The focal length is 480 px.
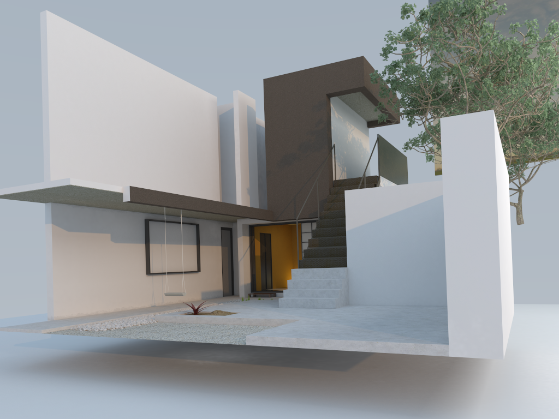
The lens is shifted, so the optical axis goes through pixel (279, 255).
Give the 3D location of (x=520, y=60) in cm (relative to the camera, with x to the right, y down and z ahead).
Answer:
(508, -409, 1015)

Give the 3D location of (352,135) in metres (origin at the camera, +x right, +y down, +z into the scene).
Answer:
(2.09, -3.40, 13.73)

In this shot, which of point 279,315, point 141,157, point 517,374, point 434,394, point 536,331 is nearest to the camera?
point 434,394

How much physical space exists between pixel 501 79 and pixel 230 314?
24.4 ft

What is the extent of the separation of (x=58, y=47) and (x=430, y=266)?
8155mm

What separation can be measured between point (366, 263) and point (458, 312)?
180 inches

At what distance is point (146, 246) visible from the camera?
1111 centimetres

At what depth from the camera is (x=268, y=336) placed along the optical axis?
18.6 ft

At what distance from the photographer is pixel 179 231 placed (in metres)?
12.2

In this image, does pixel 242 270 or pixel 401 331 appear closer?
pixel 401 331

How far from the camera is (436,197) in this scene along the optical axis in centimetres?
867

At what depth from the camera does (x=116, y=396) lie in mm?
6082

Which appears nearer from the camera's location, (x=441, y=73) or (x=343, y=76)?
(x=441, y=73)

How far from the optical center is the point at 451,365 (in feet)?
23.7

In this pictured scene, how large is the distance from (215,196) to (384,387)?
8.94 m

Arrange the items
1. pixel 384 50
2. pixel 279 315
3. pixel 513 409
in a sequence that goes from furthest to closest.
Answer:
pixel 384 50 → pixel 279 315 → pixel 513 409

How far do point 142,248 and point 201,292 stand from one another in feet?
8.07

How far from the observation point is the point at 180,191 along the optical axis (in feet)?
40.5

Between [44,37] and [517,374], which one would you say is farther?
[44,37]

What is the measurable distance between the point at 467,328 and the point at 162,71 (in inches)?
398

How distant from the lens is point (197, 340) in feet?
20.7

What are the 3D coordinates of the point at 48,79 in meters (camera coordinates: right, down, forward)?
(-4.31, -3.29, 9.02)

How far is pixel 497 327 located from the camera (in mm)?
4540
